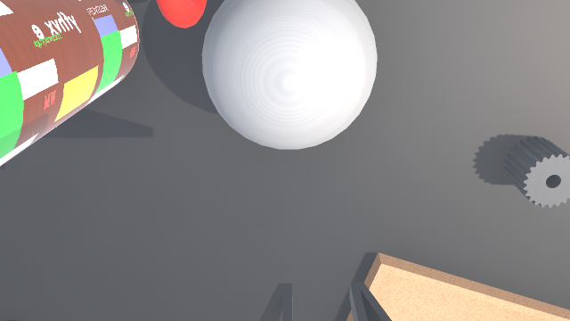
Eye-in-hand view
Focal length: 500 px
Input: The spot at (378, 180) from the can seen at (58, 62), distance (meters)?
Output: About 0.157 m.
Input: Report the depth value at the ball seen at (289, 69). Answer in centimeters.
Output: It's about 16.1 cm away.
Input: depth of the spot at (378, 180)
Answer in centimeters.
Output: 24.8 cm from the camera.
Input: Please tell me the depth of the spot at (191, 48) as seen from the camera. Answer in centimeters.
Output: Maybe 22.5 cm.
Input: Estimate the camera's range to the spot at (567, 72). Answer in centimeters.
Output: It's roughly 22.7 cm from the lens.
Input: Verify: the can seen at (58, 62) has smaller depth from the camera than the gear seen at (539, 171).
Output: yes
